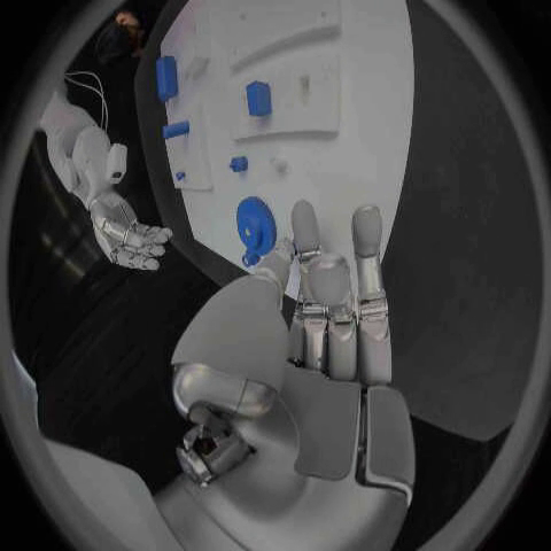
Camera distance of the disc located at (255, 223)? Measured from the camera, the disc located at (255, 223) is 17.0 cm away.
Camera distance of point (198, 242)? Measured from the camera, point (198, 242) is 36.0 cm away.
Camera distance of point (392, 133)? Measured from the camera, point (392, 133) is 7.0 cm away.
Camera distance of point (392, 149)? Measured from the camera, point (392, 149) is 7.5 cm away.
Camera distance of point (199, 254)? Measured from the camera, point (199, 254) is 38.8 cm away.
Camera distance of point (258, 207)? Measured from the camera, point (258, 207) is 16.3 cm away.
